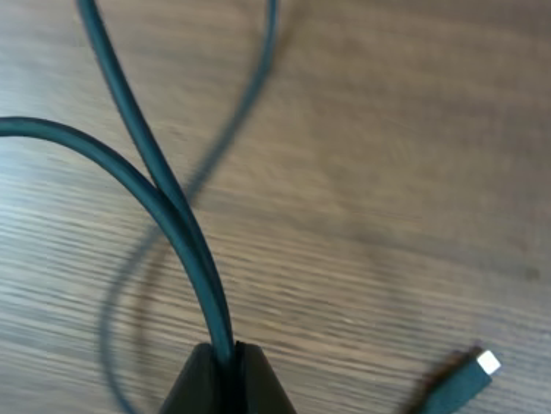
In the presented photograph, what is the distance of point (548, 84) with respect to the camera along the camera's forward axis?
0.674 feet

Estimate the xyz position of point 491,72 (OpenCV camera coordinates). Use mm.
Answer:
(89, -56, 205)

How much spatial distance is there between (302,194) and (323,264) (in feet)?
0.096

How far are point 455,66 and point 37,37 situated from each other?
7.07 inches

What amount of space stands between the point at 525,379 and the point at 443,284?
0.152 ft

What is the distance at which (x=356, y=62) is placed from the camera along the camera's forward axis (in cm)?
20.2

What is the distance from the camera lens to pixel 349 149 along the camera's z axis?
0.650 ft

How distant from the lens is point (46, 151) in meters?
0.191

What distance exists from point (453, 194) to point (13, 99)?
7.41 inches

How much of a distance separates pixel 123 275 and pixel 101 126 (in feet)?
0.206

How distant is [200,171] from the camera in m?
0.194

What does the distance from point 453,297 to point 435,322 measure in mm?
12

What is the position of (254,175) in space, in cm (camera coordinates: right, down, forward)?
(-0.9, -1.3, 19.5)

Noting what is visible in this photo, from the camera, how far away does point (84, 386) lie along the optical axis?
18.3 cm

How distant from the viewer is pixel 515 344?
194mm

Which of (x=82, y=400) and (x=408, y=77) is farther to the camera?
(x=408, y=77)

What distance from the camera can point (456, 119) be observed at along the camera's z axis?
0.662 feet

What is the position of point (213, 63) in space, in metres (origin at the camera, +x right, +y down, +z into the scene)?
(-0.027, -0.061, 0.199)

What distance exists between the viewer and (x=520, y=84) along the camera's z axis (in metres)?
0.205
